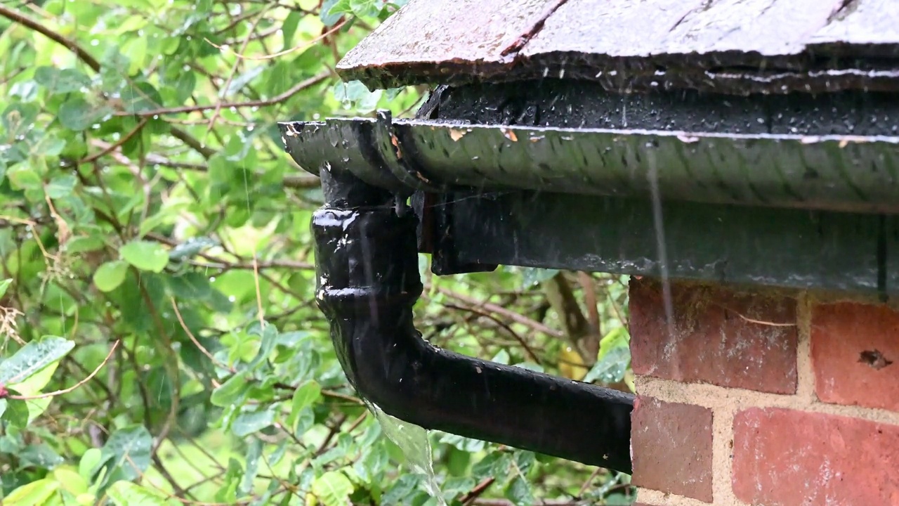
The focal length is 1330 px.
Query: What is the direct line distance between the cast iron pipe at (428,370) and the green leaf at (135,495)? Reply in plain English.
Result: Around 416 mm.
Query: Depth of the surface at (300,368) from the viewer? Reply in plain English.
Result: Maybe 1500 mm.
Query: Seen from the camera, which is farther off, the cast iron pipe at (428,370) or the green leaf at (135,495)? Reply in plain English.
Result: The green leaf is further away.
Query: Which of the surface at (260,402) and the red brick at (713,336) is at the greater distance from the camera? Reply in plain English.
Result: The surface at (260,402), by depth.
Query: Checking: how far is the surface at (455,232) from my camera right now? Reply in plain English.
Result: Close to 958 mm.
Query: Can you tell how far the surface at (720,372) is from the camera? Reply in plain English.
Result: Somewhere near 926 mm.
